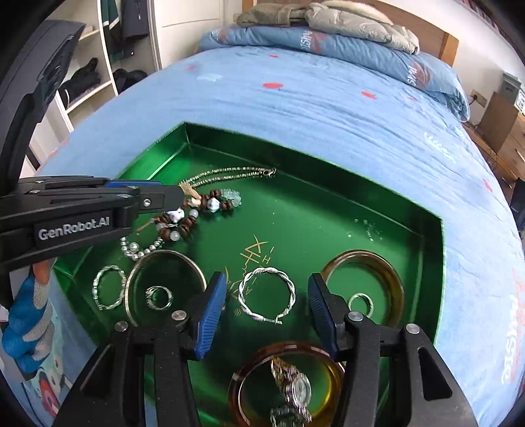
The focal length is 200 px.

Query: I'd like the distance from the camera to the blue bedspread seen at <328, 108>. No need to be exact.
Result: 31 cm
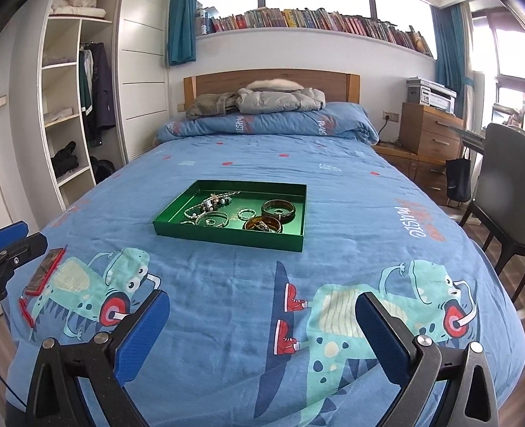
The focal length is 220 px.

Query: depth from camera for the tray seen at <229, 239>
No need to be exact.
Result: 39 cm
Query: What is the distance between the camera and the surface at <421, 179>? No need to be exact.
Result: 147 cm
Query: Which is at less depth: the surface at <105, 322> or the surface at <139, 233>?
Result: the surface at <105, 322>
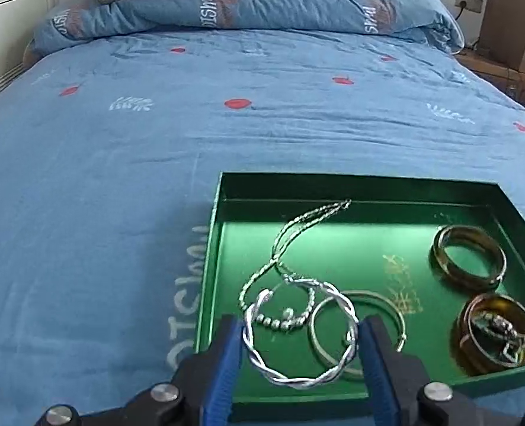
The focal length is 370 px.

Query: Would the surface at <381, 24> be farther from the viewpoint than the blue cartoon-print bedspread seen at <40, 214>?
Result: yes
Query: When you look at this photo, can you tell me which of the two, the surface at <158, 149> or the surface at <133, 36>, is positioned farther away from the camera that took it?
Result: the surface at <133, 36>
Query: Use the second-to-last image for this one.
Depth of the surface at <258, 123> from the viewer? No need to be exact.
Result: 136 cm
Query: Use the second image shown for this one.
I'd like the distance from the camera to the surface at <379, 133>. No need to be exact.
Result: 175 cm
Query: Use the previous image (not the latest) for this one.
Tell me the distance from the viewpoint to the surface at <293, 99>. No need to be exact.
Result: 131 cm
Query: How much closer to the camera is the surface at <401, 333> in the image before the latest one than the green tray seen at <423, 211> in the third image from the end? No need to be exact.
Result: 8 cm
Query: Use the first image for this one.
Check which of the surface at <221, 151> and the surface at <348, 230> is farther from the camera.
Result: the surface at <221, 151>
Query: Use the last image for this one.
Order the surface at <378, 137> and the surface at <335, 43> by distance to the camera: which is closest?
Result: the surface at <378, 137>
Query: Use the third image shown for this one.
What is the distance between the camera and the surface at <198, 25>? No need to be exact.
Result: 106 cm
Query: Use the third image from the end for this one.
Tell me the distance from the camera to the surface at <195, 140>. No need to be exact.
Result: 22 cm
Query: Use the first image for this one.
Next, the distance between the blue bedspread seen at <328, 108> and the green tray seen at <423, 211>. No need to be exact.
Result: 25 cm
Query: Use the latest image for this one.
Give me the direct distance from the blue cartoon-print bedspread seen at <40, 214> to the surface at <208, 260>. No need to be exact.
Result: 23 cm
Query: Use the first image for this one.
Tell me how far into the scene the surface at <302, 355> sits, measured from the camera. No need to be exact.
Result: 11 cm
